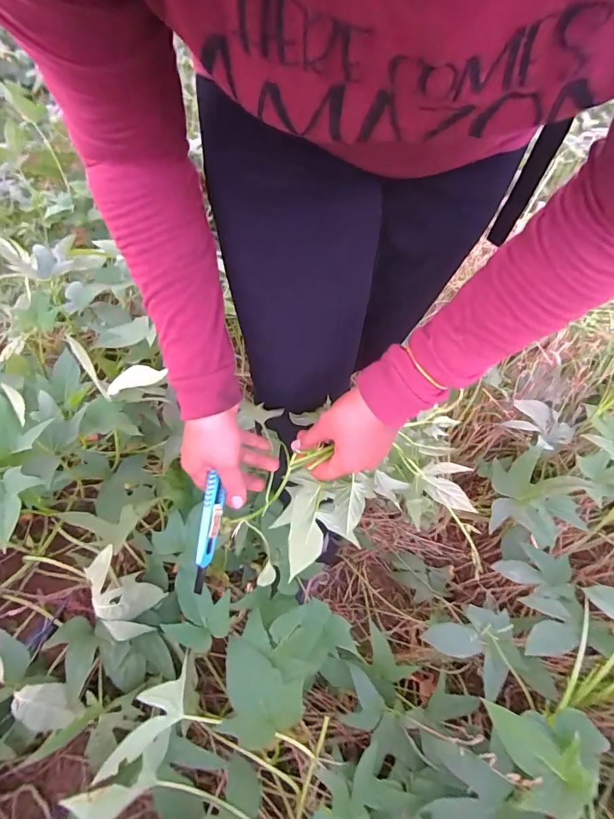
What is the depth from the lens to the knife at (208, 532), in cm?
45.2
